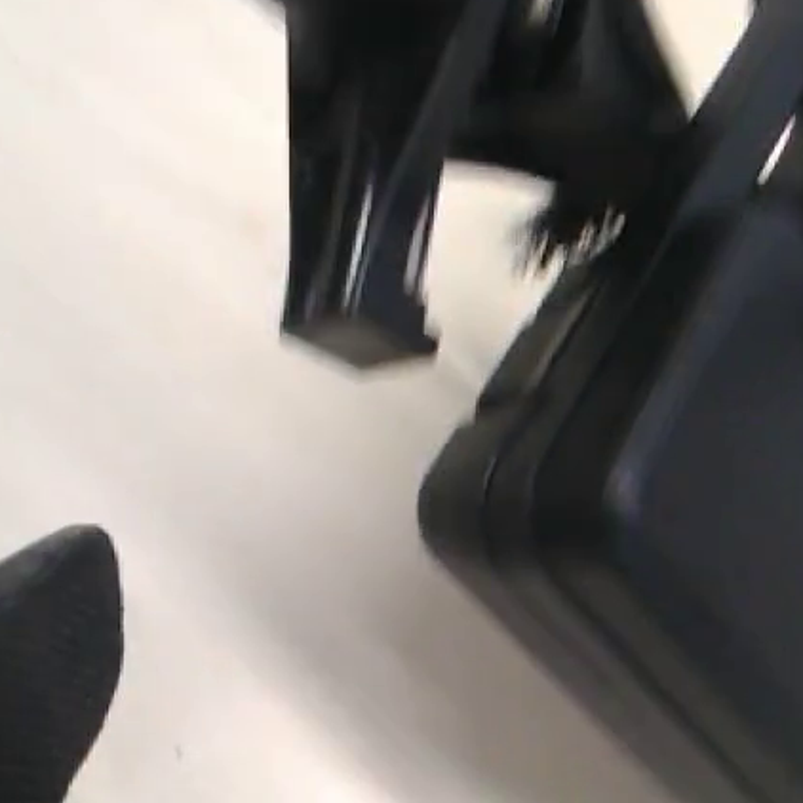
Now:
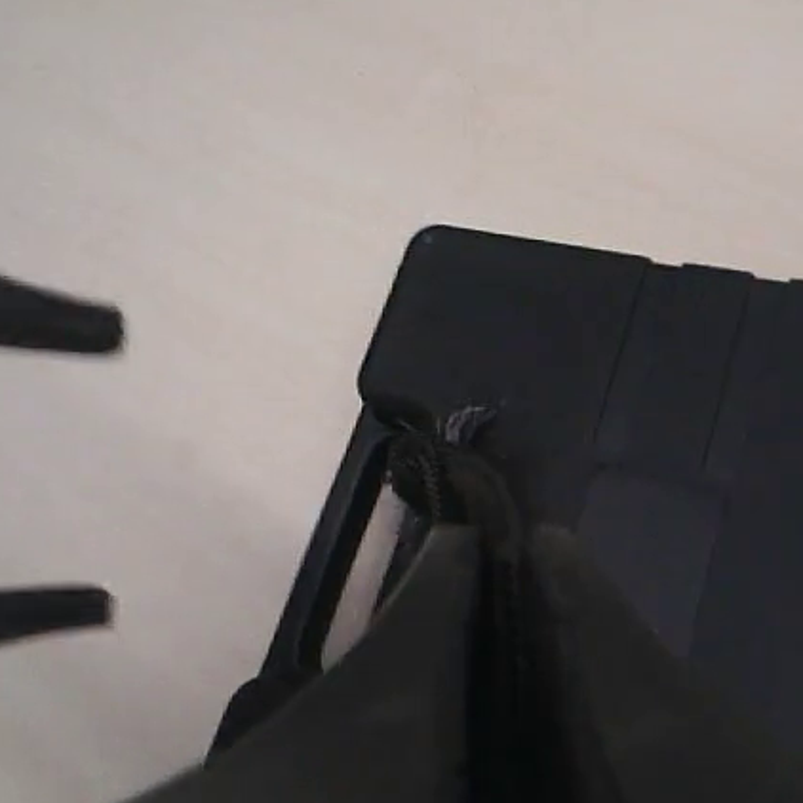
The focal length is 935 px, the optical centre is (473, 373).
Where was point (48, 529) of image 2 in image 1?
[75, 320]
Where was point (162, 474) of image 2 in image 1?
[233, 296]
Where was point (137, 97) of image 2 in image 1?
out of view
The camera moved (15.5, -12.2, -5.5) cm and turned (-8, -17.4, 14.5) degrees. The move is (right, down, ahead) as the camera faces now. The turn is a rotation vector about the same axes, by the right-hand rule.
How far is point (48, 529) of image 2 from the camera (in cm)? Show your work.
In image 1: (75, 320)
Lens distortion: small
Without the rotation = (75, 320) rotated by (8, 17.4, -14.5) degrees = (359, 258)
Disparity in x = 359 - 48 = 311 px
Pixels from centre = 359 - 473 = -114 px
Depth = (focal length * move right - pixels from centre * move ahead) / disparity = (935 * 15.5 - (-114) * (-5.5)) / 311 = (14492.5 - 627) / 311 = 13865.5 / 311 = 44.6 cm
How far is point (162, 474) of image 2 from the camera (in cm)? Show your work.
In image 1: (233, 296)
Lens distortion: small
Without the rotation = (233, 296) rotated by (8, 17.4, -14.5) degrees = (490, 194)
Disparity in x = 490 - 162 = 328 px
Pixels from centre = 490 - 473 = 17 px
Depth = (focal length * move right - pixels from centre * move ahead) / disparity = (935 * 15.5 - 17 * (-5.5)) / 328 = (14492.5 - (-93.5)) / 328 = 14586 / 328 = 44.5 cm
